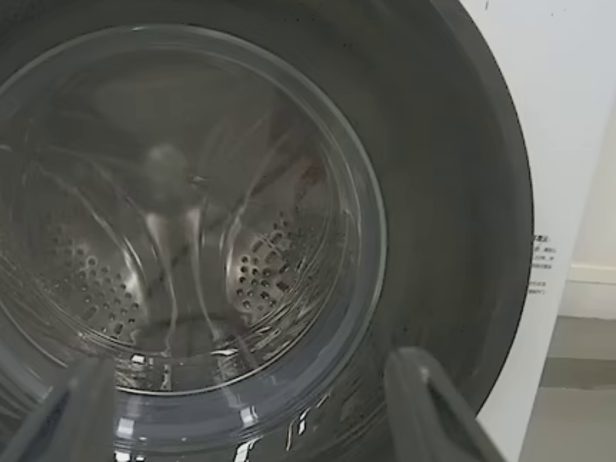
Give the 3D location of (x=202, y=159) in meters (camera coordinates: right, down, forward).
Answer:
(-0.073, -0.048, 0.490)

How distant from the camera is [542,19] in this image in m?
0.488

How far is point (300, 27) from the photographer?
1.428 ft

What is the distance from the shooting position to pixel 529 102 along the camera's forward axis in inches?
19.69

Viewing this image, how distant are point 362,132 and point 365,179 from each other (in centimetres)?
3.6

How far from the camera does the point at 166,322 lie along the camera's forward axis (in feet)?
1.735

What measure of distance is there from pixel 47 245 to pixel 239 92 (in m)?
0.178

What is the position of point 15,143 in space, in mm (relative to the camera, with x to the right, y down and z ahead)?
(-195, -57, 463)

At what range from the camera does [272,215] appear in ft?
1.671

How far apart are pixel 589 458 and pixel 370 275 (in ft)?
3.115

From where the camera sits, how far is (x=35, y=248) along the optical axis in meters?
0.497

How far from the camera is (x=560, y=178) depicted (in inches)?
20.43

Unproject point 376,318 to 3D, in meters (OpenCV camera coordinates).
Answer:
(0.052, 0.066, 0.514)

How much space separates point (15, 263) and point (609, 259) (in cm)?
157.6

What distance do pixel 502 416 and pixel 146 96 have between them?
1.209ft

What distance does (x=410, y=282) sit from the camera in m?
0.495

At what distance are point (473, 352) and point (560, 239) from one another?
114 mm

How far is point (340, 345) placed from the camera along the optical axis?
0.537 metres
